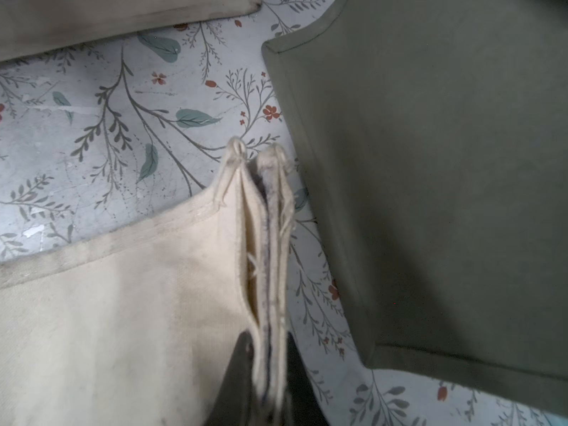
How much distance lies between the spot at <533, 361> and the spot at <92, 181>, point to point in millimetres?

Estimated: 248mm.

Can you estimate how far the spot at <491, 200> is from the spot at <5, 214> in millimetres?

Approximately 255mm.

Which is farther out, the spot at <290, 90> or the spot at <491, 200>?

Farther: the spot at <290, 90>

